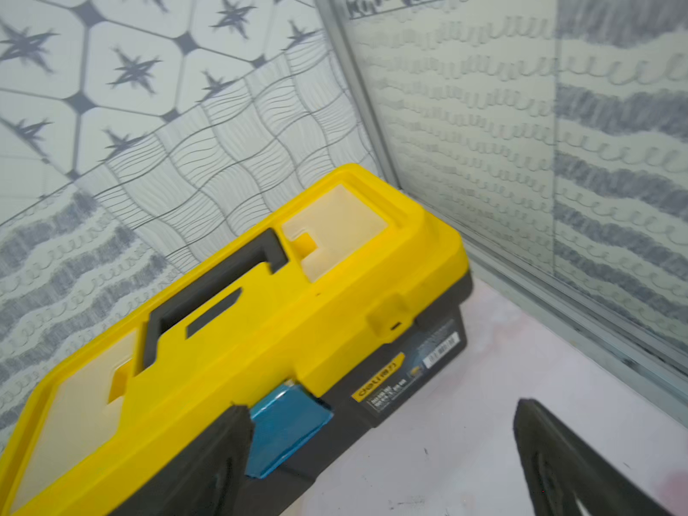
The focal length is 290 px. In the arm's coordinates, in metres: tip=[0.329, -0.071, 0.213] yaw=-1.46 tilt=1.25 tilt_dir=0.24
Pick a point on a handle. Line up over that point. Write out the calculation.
Handle: at (264, 250)
Where the gripper would land: (476, 495)
Gap right in the image ≈ -0.114 m
Gap up in the image ≈ 0.135 m
Image right, in the arm's axes = (cos(yaw), sin(yaw)) = (cos(-1.46), sin(-1.46)) = (0.111, -0.994)
Image up, in the arm's axes = (-sin(yaw), cos(yaw)) = (0.994, 0.111)
Move = gap right × image right + gap up × image up = -0.114 × (0.111, -0.994) + 0.135 × (0.994, 0.111) = (0.122, 0.128) m
Target = tip + move = (0.329, -0.071) + (0.122, 0.128) = (0.451, 0.057) m
Distance to move = √(0.122² + 0.128²) = 0.177 m
Already lined up (within 0.02 m)? 0.177 ≥ 0.02, so no
